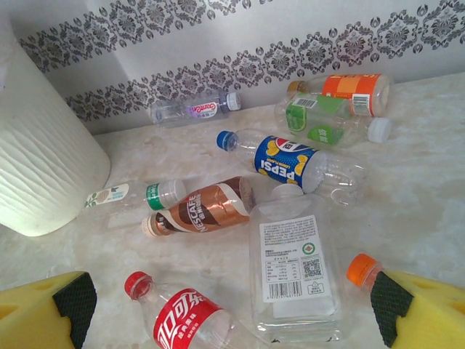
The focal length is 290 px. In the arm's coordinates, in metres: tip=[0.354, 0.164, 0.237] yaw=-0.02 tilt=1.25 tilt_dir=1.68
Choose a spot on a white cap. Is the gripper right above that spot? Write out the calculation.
White cap: pixel (380, 127)
Where the gripper would land: below the picture
Error right in the picture: about 0.133 m
Error up in the picture: about 0.256 m
Picture right, in the arm's axes = (cos(yaw), sin(yaw)) = (cos(-0.02), sin(-0.02)) = (1.000, -0.020)
Picture up, in the arm's axes = (-sin(yaw), cos(yaw)) = (0.020, 1.000)
Move = error right * picture right + error up * picture up = 0.133 * (1.000, -0.020) + 0.256 * (0.020, 1.000) = (0.138, 0.253) m
New position = tip + move = (0.354, 0.164) + (0.138, 0.253) = (0.492, 0.417) m
Length of the move = sqrt(0.138^2 + 0.253^2) = 0.288 m
Lined up (within 0.02 m)? 0.288 >= 0.02, so no
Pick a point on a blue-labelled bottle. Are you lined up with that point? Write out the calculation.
Blue-labelled bottle: pixel (328, 174)
Where the gripper would land: below the picture
Error right in the picture: about 0.054 m
Error up in the picture: about 0.192 m
Picture right, in the arm's axes = (cos(yaw), sin(yaw)) = (cos(-0.02), sin(-0.02)) = (1.000, -0.020)
Picture up, in the arm's axes = (-sin(yaw), cos(yaw)) = (0.020, 1.000)
Move = error right * picture right + error up * picture up = 0.054 * (1.000, -0.020) + 0.192 * (0.020, 1.000) = (0.058, 0.191) m
New position = tip + move = (0.354, 0.164) + (0.058, 0.191) = (0.412, 0.355) m
Length of the move = sqrt(0.058^2 + 0.191^2) = 0.200 m
Lined up (within 0.02 m)? 0.200 >= 0.02, so no
